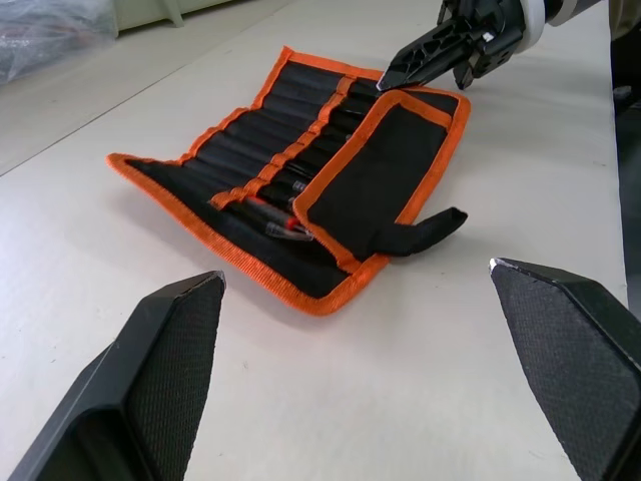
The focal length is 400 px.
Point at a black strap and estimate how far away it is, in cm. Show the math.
Position in the image: (399, 239)
Opposite edges: (372, 248), (463, 221)
Size in pixels = √((463 - 372)² + (248 - 221)²) = 95 px
Real size ≈ 5.2 cm
Distance from the camera = focal length × real size / size in pixels = 400 × 5.2 / 95 = 21.9 cm
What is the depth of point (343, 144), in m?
0.259
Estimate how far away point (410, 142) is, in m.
0.259
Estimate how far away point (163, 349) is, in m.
0.066
